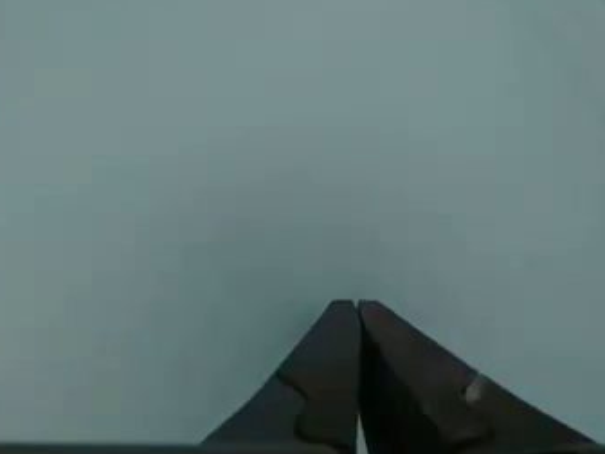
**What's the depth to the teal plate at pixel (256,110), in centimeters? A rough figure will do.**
11 cm.

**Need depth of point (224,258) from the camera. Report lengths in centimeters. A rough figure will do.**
11 cm.

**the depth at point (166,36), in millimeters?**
108 mm.

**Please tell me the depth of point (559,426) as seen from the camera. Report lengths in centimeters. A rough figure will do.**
6 cm.

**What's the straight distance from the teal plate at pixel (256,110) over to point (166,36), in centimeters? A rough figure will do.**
2 cm.

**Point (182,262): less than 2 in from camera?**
No.

